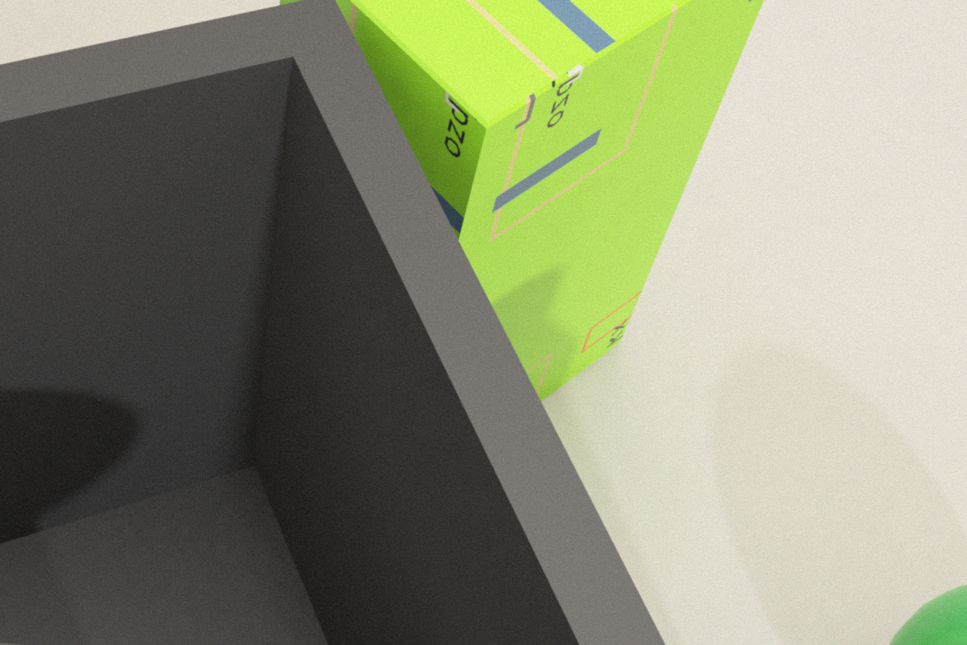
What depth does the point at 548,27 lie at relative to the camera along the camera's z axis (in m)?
0.344

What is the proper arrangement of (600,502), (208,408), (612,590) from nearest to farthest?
(612,590) → (208,408) → (600,502)

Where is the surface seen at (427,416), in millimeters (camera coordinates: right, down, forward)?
(-10, 17, 309)

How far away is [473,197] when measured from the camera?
0.347 meters

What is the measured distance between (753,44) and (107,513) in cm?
27.8

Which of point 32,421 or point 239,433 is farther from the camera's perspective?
point 239,433

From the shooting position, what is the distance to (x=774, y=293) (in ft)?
1.734

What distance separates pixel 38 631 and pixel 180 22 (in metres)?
0.214

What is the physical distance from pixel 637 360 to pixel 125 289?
0.613 feet

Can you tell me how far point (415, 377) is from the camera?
31.0 centimetres

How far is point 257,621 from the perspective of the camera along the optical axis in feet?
1.443

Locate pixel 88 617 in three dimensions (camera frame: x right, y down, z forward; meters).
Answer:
(-0.101, 0.075, 0.433)

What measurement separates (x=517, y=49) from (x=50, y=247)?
103 mm

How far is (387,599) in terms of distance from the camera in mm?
372

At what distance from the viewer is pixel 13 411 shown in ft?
1.278

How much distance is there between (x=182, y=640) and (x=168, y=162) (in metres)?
0.150

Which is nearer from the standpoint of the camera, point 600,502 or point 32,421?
point 32,421

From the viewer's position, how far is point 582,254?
0.424m

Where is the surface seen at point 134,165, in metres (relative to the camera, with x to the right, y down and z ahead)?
(-0.069, -0.031, 0.333)

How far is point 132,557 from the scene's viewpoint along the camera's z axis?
444mm

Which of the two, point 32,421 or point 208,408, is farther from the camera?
point 208,408

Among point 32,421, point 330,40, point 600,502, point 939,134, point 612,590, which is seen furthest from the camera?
point 939,134

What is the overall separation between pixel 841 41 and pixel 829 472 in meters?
0.174
